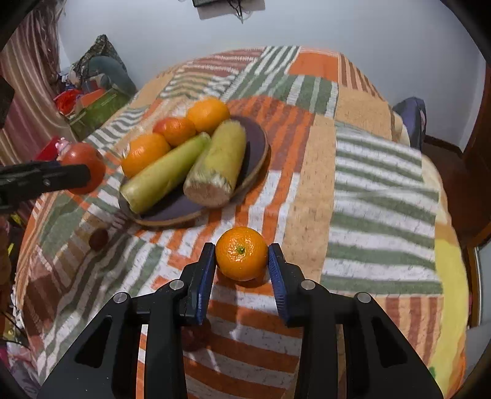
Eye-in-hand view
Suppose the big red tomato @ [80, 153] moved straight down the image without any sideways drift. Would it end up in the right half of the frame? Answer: no
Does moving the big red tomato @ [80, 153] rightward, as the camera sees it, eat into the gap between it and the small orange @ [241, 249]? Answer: yes
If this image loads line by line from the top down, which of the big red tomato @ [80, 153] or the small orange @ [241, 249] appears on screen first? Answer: the big red tomato
